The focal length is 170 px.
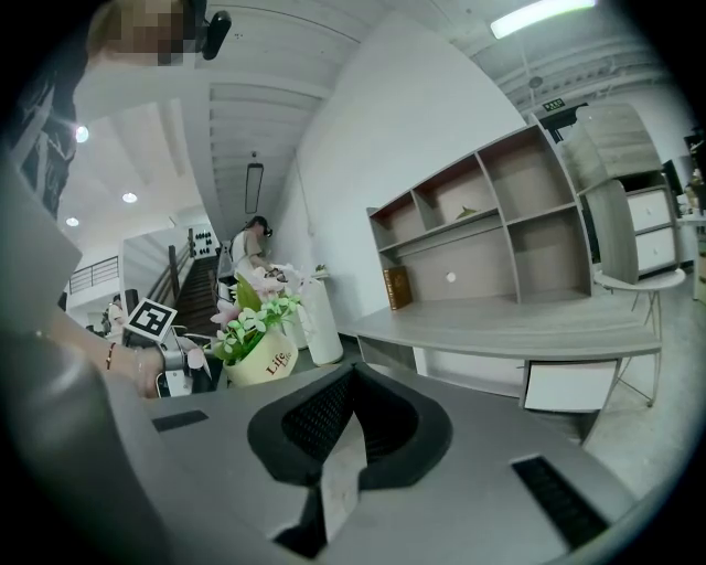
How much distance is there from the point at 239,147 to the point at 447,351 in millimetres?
2754

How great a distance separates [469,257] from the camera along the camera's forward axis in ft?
2.15

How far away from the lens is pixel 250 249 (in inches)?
55.58

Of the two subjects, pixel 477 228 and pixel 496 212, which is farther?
pixel 477 228

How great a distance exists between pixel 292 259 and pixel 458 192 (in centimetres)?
257.0

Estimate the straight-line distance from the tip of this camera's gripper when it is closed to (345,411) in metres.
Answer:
0.03

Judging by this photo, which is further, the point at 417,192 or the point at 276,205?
the point at 276,205

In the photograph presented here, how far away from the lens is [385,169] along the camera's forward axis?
913mm

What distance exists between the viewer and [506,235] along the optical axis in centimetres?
42.6

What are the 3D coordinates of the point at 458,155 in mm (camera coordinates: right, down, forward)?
(474, -576, 577)

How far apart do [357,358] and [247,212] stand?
9.310ft

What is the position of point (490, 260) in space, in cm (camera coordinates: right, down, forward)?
(57.1, -8.6, 58.4)

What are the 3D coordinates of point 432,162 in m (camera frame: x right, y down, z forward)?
(0.393, -0.591, 0.682)

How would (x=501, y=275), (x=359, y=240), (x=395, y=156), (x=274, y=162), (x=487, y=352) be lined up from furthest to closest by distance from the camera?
(x=274, y=162) > (x=359, y=240) > (x=395, y=156) > (x=501, y=275) > (x=487, y=352)

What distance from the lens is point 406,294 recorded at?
0.93 m

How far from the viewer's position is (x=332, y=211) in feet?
4.84

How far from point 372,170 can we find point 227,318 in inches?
45.69

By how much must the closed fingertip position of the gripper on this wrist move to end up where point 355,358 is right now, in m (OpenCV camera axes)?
(0.022, 0.592, 1.226)

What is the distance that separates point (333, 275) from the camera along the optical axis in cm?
168.8

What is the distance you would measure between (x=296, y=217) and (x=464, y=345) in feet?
8.00

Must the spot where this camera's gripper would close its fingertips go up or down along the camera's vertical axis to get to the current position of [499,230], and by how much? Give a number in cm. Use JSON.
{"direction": "up", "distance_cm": 25.9}

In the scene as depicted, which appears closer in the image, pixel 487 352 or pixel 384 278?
pixel 487 352

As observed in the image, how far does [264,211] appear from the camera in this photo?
316.0 centimetres

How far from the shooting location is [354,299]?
1473 mm

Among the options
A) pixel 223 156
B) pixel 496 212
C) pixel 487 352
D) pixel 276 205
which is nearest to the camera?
pixel 487 352

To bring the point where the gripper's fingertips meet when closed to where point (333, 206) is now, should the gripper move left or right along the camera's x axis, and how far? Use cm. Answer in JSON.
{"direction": "left", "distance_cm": 17.8}

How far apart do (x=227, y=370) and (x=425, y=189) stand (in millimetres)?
915
